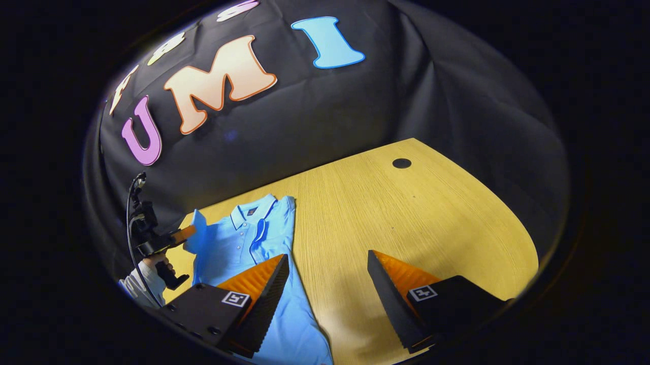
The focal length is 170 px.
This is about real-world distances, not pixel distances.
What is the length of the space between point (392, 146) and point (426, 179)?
238 mm

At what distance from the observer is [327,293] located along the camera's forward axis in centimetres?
21.2

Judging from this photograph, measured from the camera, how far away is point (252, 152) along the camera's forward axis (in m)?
0.484

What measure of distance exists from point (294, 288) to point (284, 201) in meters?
0.260

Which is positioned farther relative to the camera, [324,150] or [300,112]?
[324,150]

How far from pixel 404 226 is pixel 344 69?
0.512 m

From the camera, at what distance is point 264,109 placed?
1.333ft

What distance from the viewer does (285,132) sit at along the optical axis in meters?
0.468

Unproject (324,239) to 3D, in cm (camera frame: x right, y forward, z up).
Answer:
(-0.2, 31.1, -12.1)

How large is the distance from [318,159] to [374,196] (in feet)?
0.869

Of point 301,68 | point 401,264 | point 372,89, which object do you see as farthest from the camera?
point 372,89

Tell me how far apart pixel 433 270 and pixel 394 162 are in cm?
36.1

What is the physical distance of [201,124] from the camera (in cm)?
36.4

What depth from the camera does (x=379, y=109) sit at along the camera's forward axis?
48.0 centimetres

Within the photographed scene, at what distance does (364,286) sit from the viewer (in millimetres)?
206

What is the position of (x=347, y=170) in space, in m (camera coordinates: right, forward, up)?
(0.068, 0.494, 0.056)

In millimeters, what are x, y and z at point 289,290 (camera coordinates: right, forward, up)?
(-65, 228, -211)

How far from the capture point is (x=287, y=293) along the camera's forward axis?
0.224 m

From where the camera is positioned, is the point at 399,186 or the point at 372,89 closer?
the point at 399,186

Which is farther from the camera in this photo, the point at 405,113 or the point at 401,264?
the point at 405,113

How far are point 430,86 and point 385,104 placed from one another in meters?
0.276

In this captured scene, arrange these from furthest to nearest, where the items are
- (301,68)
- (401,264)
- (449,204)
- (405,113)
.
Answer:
1. (405,113)
2. (301,68)
3. (449,204)
4. (401,264)

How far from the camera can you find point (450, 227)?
0.754ft
